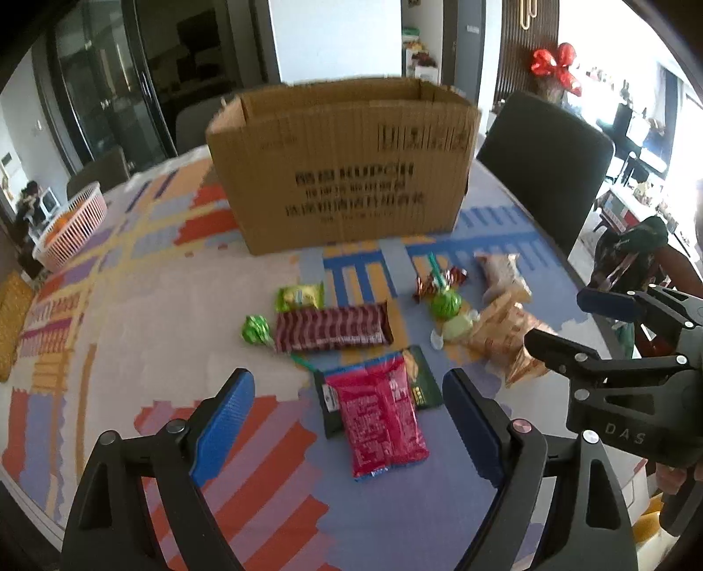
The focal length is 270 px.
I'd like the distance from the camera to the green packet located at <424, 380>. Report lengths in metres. 0.190 metres
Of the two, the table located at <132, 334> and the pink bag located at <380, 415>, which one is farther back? the table
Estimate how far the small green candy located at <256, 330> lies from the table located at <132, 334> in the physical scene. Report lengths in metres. 0.175 metres
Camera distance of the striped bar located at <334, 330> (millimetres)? 213 millimetres
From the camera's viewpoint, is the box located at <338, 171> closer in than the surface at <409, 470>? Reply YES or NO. NO
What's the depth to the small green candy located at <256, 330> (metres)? 0.208 metres
